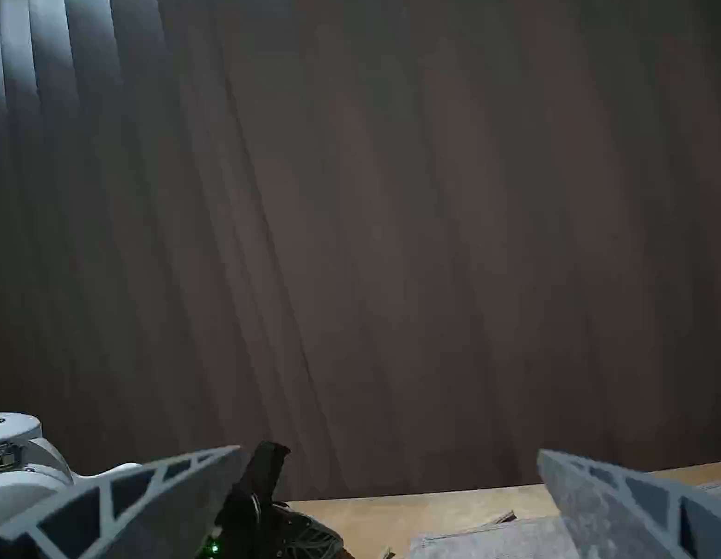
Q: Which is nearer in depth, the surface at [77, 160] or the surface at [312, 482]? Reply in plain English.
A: The surface at [312, 482].
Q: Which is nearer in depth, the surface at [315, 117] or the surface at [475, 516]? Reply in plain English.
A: The surface at [475, 516].
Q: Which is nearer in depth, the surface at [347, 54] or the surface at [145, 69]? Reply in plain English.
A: The surface at [347, 54].
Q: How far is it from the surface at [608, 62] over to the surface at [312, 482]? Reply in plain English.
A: 121.6 centimetres
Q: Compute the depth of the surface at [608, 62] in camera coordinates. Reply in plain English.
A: It's 79.9 centimetres away.
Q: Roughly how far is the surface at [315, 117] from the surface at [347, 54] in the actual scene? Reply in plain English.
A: My estimate is 15.6 centimetres.
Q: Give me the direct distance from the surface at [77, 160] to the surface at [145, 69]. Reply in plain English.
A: Approximately 39.8 centimetres.
